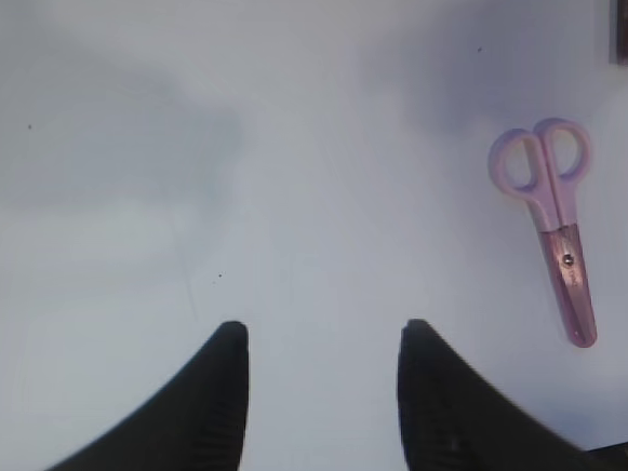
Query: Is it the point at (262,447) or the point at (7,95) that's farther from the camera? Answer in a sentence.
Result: The more distant is the point at (262,447).
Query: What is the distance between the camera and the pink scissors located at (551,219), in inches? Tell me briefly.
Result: Estimated at 11.0 in.
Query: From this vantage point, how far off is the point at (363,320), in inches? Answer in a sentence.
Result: I'd say 11.1 in.
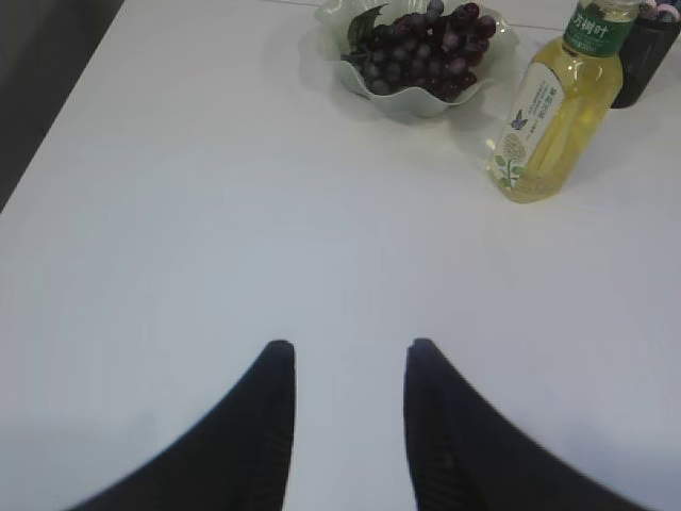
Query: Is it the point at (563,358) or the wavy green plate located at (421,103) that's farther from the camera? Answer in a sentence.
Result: The more distant is the wavy green plate located at (421,103).
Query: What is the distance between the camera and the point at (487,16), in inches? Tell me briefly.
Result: Estimated at 21.1 in.
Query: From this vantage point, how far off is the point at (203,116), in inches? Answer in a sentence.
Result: I'd say 20.8 in.
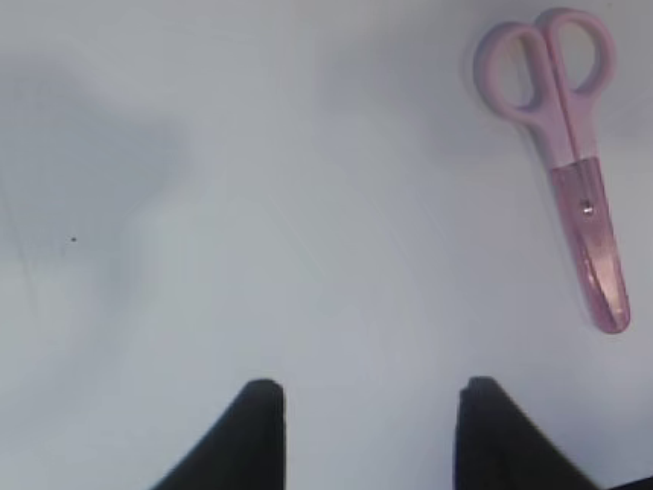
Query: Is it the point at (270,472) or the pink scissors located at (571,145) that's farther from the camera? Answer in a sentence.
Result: The more distant is the pink scissors located at (571,145).
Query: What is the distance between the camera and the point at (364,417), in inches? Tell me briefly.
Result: Estimated at 10.8 in.
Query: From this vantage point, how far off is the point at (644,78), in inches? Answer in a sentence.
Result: I'd say 11.2 in.
